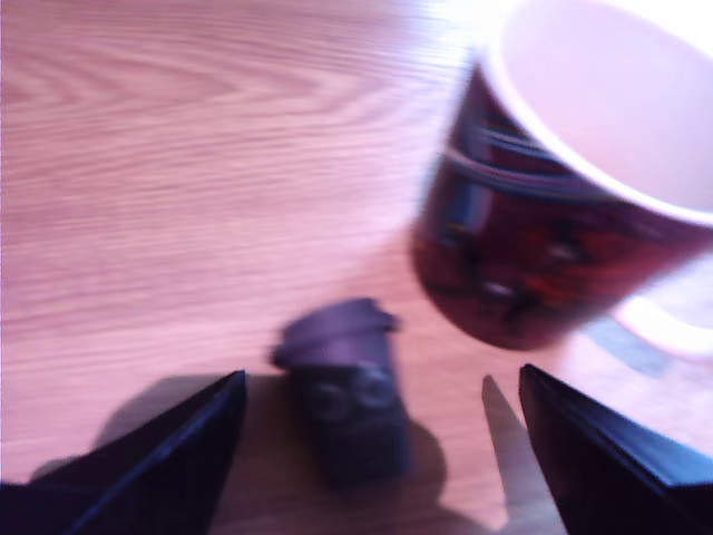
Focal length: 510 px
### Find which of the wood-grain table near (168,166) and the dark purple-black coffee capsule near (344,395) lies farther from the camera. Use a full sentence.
Of the wood-grain table near (168,166) and the dark purple-black coffee capsule near (344,395), the more remote from the camera is the wood-grain table.

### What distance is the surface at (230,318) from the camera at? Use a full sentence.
The surface at (230,318) sits 152 millimeters from the camera.

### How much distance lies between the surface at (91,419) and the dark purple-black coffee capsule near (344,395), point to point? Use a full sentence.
The distance separating the surface at (91,419) and the dark purple-black coffee capsule near (344,395) is roughly 69 millimeters.

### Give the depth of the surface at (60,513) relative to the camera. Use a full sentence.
In camera coordinates, the surface at (60,513) has a depth of 68 millimeters.

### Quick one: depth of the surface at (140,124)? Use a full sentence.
Seen from the camera, the surface at (140,124) lies at a depth of 185 millimeters.

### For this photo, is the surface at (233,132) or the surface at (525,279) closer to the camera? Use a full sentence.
Comparing the surface at (233,132) with the surface at (525,279), the nearer to the camera is the surface at (525,279).

